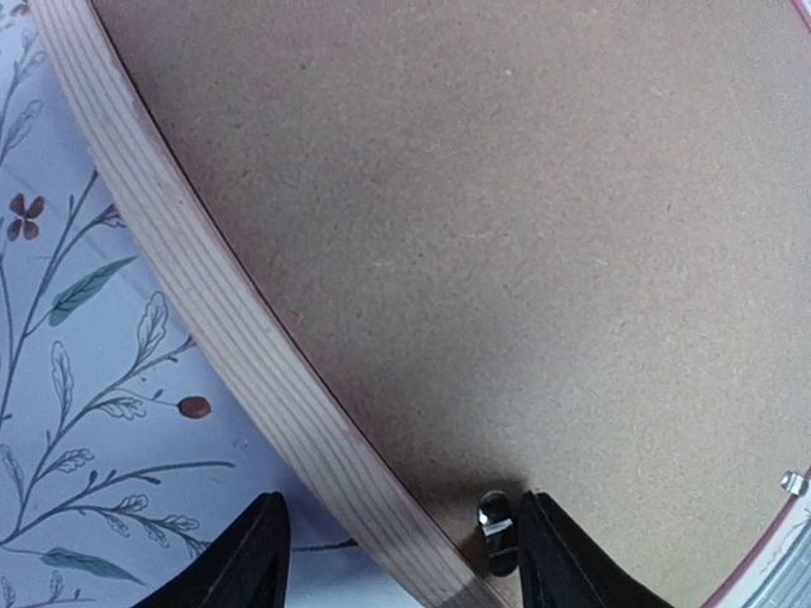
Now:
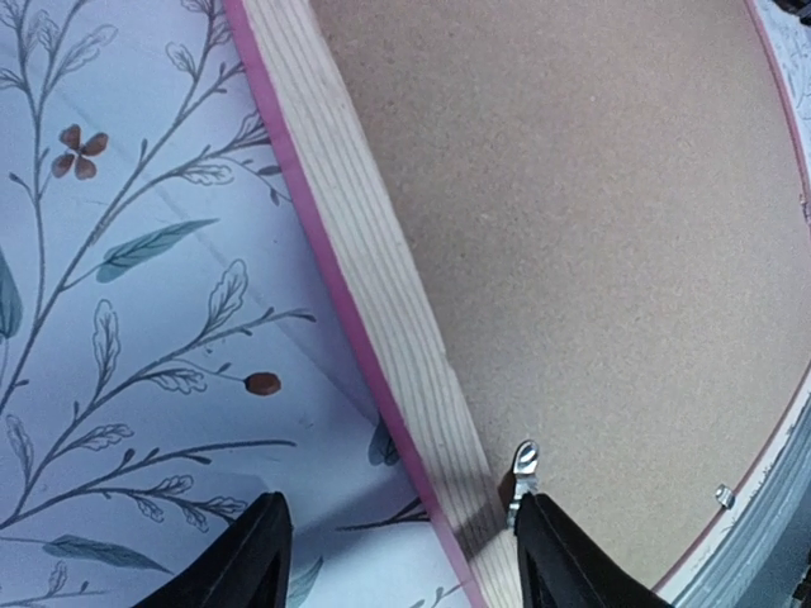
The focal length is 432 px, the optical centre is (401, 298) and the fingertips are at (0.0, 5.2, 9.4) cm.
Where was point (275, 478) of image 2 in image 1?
[220, 498]
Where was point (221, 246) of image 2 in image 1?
[141, 281]
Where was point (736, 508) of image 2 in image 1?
[808, 496]
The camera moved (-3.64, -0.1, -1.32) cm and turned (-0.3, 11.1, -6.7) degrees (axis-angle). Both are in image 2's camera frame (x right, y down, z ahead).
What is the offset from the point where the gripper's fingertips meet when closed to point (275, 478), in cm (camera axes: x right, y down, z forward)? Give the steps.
Same point in image 1: (220, 498)
Lens distortion: too large to triangulate
Depth by eye: about 9.5 cm
Right of the camera: about -3.0 cm
Down from the camera: about 4.3 cm
Offset = (right, down, depth) - fingertips = (-3.0, 4.3, 9.5) - (0.0, 5.2, 9.4) = (-3.0, -0.9, 0.1) cm
Between the fingers? maybe
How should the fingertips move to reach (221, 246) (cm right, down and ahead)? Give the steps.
Same point in image 1: (141, 281)
Lens distortion: too large to triangulate
Depth by eye: about 8.9 cm
Right of the camera: about -4.0 cm
Down from the camera: about -1.1 cm
Offset = (right, down, depth) - fingertips = (-4.0, -1.1, 8.9) - (0.0, 5.2, 9.4) = (-4.0, -6.3, -0.5) cm
Between the fingers? no
